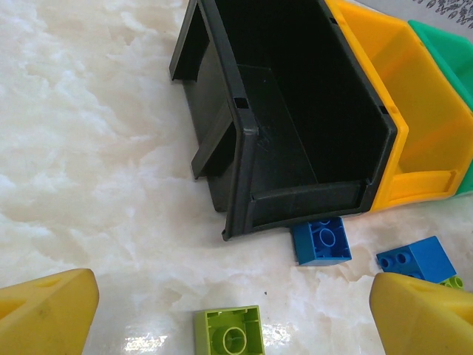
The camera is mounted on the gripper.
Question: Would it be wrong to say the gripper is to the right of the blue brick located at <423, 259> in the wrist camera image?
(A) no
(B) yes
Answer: B

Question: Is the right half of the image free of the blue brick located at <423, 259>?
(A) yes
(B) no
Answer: B

